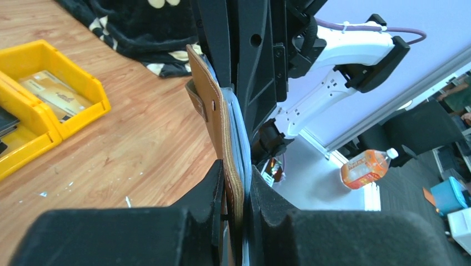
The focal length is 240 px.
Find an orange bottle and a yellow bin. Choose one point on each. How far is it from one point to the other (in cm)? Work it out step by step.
Orange bottle: pixel (365, 168), depth ≈ 81.7 cm
Yellow bin: pixel (31, 57), depth ≈ 47.3 cm
Gap in the image plane ≈ 88.8 cm
Depth gap = 81.7 - 47.3 = 34.4 cm
Distance = √(gap in the image plane² + depth gap²) = √(88.8² + 34.4²) = 95.2 cm
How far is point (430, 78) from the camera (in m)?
0.69
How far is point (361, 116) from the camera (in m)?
0.84
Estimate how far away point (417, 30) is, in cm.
62.5
